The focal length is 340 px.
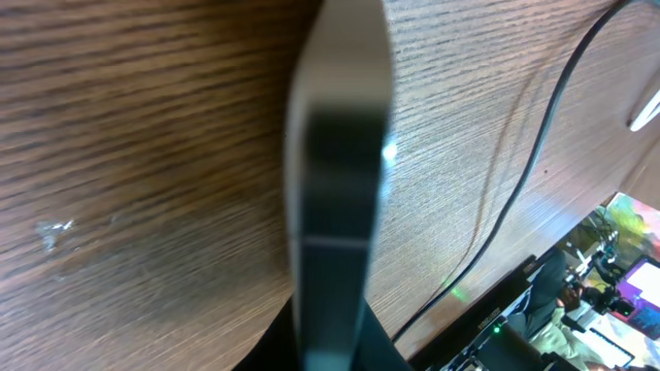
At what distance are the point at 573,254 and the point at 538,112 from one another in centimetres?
217.5

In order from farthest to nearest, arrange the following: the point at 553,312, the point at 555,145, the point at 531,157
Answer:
1. the point at 553,312
2. the point at 555,145
3. the point at 531,157

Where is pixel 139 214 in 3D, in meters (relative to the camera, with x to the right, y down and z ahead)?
(-0.046, 0.007, 0.080)

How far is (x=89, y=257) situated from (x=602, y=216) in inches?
105.64

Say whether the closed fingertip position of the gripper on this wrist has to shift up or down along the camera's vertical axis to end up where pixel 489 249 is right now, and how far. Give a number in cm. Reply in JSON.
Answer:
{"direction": "down", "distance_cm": 2.7}

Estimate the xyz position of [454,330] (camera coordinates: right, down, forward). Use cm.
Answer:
(15.7, 18.3, 42.2)

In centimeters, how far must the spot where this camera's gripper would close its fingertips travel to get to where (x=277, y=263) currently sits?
3.5

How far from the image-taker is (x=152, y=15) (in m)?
0.06

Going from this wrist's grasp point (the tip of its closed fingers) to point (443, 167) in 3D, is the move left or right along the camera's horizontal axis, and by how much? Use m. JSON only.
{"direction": "right", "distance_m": 0.056}

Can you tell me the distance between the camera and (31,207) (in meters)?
0.07

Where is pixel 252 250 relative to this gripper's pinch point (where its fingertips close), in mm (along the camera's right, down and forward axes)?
(-25, -12, 17)

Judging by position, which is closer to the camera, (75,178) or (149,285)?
(75,178)

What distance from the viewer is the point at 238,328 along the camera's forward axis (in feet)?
0.44

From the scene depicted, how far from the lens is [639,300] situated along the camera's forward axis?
1994 mm

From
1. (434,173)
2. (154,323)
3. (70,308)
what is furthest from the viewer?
(434,173)

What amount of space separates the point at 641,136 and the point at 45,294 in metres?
0.66

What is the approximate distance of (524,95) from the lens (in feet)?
0.56

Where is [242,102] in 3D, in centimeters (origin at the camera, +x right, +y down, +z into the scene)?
(-2.1, -2.0, 8.0)

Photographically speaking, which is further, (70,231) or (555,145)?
(555,145)

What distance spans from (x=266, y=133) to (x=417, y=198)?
0.317 ft

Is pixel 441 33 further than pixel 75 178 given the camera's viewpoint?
Yes

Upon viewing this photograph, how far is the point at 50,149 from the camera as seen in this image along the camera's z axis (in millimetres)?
62

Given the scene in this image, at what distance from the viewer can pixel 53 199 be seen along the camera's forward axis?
6.7 cm

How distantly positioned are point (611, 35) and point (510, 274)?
37.0cm

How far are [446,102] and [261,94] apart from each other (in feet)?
0.26

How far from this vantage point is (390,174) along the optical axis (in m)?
0.14

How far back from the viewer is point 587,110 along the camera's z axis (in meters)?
0.25
